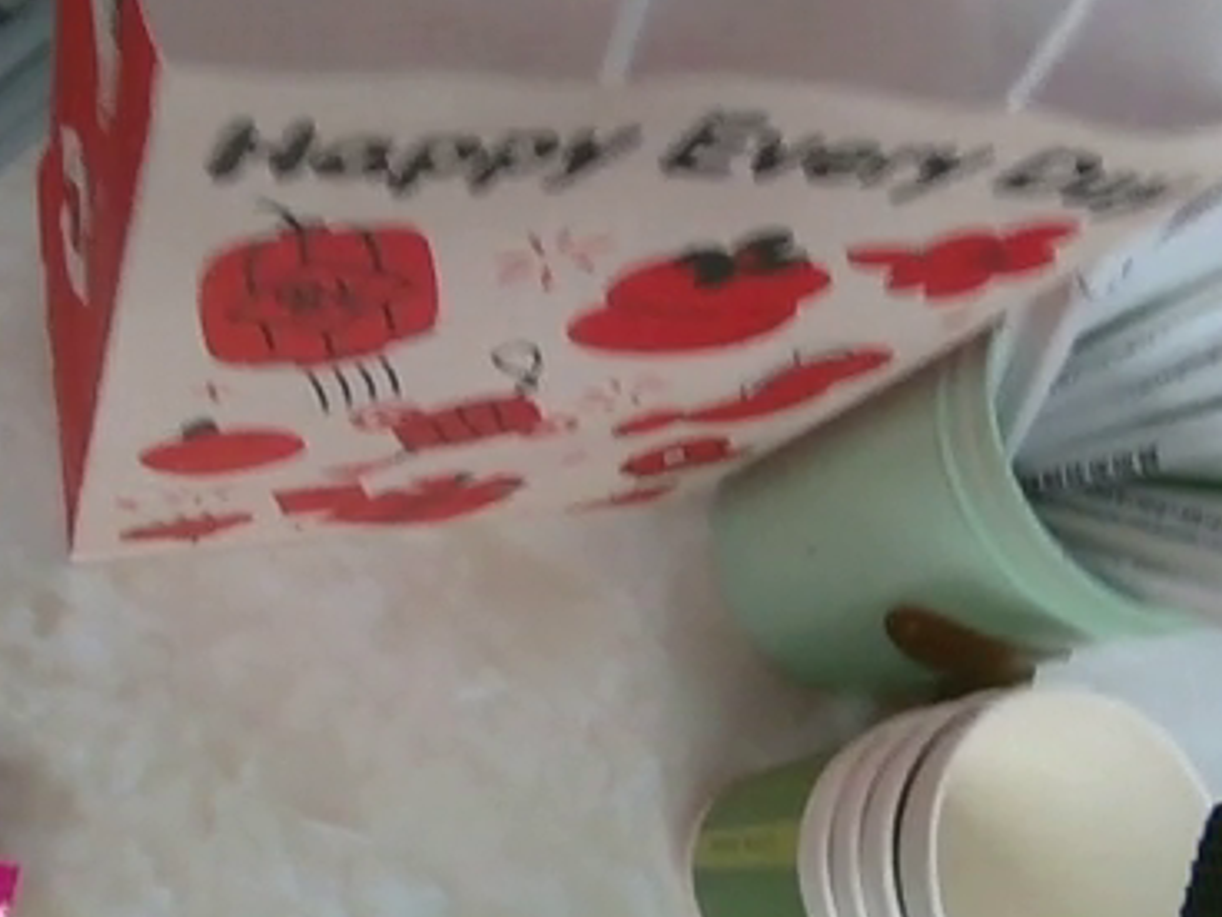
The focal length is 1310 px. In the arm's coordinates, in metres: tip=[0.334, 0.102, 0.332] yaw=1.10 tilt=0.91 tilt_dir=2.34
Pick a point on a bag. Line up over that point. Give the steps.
Bag: pixel (596, 207)
Spot straight below the gripper: (119, 894)
Error right in the picture ≈ 0.044 m
Error up in the picture ≈ 0.109 m
Picture right, in the arm's axes = (cos(yaw), sin(yaw)) = (cos(1.10), sin(1.10)) = (0.454, 0.891)
Picture up, in the arm's axes = (-sin(yaw), cos(yaw)) = (-0.891, 0.454)
Move = error right * picture right + error up * picture up = 0.044 * (0.454, 0.891) + 0.109 * (-0.891, 0.454) = (-0.077, 0.089) m
Target = tip + move = (0.334, 0.102) + (-0.077, 0.089) = (0.257, 0.191) m
Length of the move = sqrt((-0.077)^2 + 0.089^2) = 0.118 m
Lined up already (within 0.02 m)? 0.118 >= 0.02, so no
